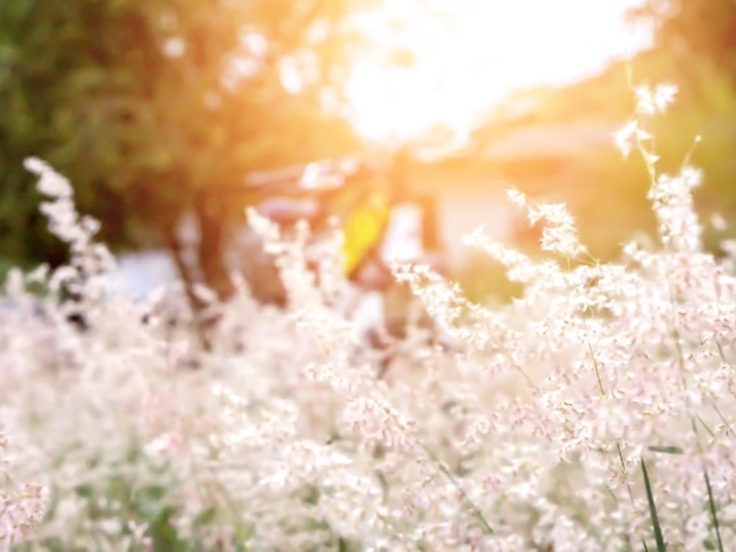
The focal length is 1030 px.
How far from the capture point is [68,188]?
398 centimetres

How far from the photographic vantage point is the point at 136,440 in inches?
232

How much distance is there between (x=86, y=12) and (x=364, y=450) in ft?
40.3

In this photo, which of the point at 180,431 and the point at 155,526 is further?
the point at 155,526

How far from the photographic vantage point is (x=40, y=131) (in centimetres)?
1410

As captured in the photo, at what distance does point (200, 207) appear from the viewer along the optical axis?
50.5 feet

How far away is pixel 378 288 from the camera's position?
32.5 feet

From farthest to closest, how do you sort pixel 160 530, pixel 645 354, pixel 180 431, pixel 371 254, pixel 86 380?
pixel 371 254
pixel 86 380
pixel 160 530
pixel 180 431
pixel 645 354

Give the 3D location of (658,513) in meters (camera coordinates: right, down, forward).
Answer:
(0.79, 0.64, 2.78)

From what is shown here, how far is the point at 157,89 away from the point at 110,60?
811 mm

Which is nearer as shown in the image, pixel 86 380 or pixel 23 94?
pixel 86 380

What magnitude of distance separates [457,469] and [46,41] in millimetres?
11108

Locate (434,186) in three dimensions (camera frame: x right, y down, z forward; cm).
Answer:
(156, -211, 2422)

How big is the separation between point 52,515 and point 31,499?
2.89 metres

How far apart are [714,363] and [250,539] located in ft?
5.83

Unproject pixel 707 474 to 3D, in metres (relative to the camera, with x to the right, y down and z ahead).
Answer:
(0.72, 0.42, 2.17)

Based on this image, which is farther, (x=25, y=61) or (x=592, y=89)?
(x=592, y=89)

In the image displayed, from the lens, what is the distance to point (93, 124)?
44.1 ft

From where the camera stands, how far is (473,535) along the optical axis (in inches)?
96.4

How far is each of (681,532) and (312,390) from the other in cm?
178

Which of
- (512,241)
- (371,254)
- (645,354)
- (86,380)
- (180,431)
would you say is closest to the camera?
(645,354)

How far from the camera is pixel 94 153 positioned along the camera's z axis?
13.4 metres

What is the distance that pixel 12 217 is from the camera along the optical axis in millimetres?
14281
